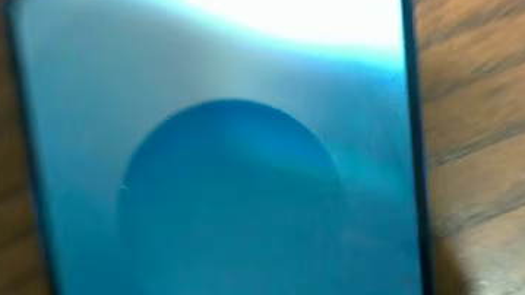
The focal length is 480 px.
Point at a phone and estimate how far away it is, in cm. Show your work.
Pixel: (215, 63)
Edge pixels: (43, 231), (424, 192)
Size in the image = √((424 − 43)² + (231 − 192)²) = 383 px
Actual size ≈ 7.8 cm
Distance = focal length × actual size / size in the image = 480 × 7.8 / 383 = 9.8 cm
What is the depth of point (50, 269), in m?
0.098
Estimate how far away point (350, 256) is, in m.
0.096
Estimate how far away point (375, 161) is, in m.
0.094
